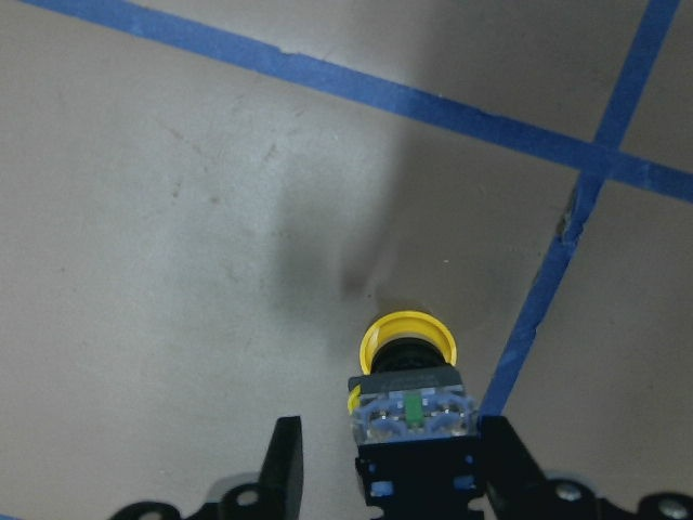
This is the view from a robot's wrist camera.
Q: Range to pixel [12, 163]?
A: approx. 186 millimeters
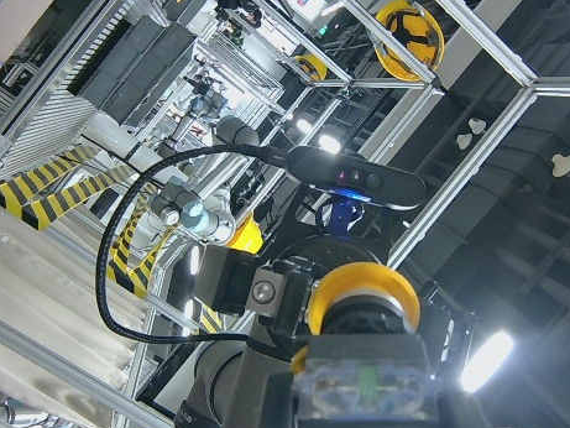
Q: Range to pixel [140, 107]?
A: approx. 1985 millimeters
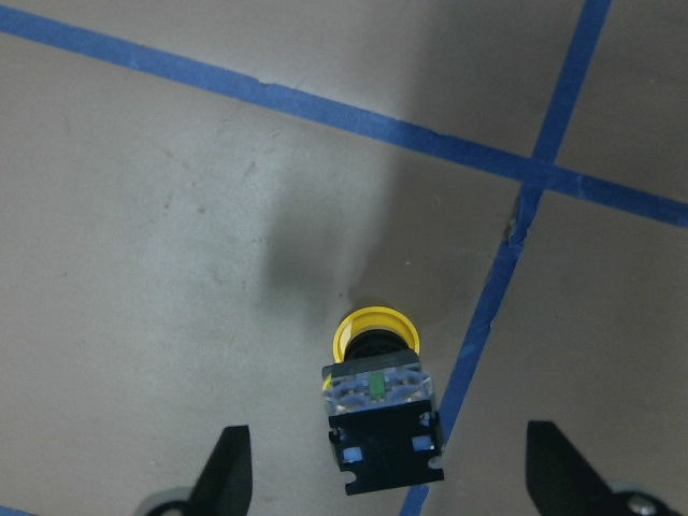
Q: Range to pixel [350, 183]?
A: approx. 208 millimeters
